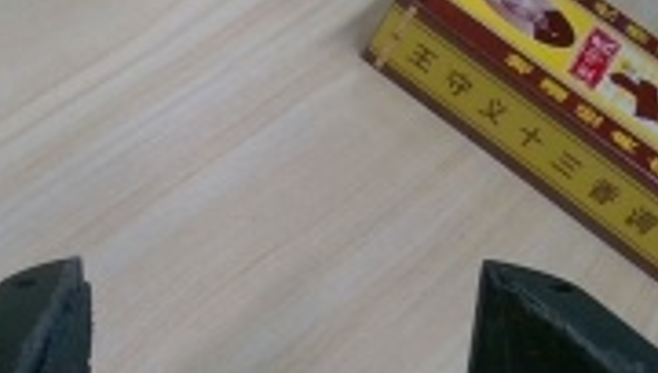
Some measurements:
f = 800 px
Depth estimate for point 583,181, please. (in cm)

It's 21.7 cm away.

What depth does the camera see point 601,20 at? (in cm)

Estimated at 24.3 cm.

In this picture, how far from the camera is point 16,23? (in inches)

Its depth is about 7.3 in.

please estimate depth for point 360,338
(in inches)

6.9 in, roughly.

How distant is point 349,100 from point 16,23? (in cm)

My estimate is 8.7 cm.

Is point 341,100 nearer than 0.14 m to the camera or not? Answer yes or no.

No.

